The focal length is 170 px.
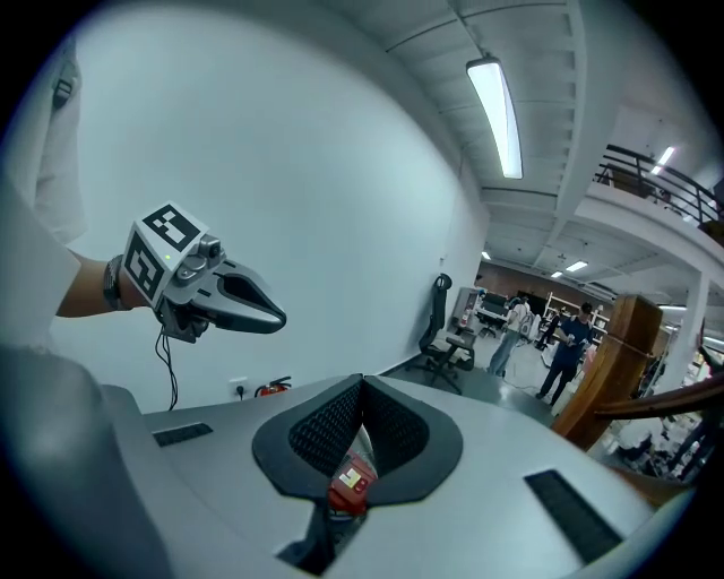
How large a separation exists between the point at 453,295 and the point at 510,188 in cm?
175.9

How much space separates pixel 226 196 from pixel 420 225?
123.5cm

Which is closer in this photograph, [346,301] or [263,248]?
[263,248]

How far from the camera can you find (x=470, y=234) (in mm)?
2118

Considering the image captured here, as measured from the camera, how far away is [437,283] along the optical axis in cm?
169.0

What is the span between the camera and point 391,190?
965 mm

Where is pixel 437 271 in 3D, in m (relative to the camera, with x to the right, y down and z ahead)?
(0.770, -0.194, 1.695)

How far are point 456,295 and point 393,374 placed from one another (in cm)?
152.6

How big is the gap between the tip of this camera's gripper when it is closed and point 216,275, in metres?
0.19

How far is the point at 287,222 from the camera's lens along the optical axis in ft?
2.15

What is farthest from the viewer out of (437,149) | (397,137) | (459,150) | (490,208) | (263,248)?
(490,208)

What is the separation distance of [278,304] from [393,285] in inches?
43.49

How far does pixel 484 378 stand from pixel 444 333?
1.09 meters

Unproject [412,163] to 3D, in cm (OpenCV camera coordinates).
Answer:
(33.9, -87.9, 100.0)

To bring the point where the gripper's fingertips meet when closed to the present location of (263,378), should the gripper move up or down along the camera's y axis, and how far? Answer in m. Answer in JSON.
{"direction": "down", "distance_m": 0.410}

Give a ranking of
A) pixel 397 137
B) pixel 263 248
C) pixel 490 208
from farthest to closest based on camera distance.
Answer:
pixel 490 208
pixel 397 137
pixel 263 248

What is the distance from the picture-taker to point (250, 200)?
0.53 metres

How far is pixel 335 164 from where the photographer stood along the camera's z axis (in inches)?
27.19

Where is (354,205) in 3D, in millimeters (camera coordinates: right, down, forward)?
(-44, -444, 834)

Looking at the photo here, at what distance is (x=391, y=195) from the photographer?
0.98 meters

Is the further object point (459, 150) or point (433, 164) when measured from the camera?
point (459, 150)

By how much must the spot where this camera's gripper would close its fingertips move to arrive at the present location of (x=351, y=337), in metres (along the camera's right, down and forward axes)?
(-0.073, 0.264, 1.022)

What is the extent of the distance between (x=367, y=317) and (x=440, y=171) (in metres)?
1.39

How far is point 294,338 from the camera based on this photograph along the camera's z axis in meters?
0.84

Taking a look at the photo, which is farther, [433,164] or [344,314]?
[433,164]

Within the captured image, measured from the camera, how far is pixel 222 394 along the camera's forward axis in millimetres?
630

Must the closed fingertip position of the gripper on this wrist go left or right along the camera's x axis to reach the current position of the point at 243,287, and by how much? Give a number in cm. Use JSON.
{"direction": "left", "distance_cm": 14.3}
